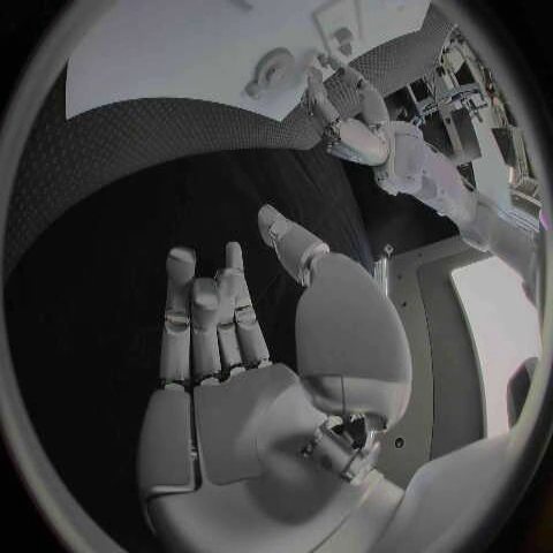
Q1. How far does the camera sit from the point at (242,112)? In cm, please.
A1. 21.9 cm.

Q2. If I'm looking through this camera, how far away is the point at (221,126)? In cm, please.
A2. 22.1 cm.

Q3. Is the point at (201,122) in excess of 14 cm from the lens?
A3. Yes.

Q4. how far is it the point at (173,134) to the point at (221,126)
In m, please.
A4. 0.093 m.

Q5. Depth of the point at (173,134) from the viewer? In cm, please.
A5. 16.4 cm.

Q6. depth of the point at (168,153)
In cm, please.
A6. 19.0 cm.

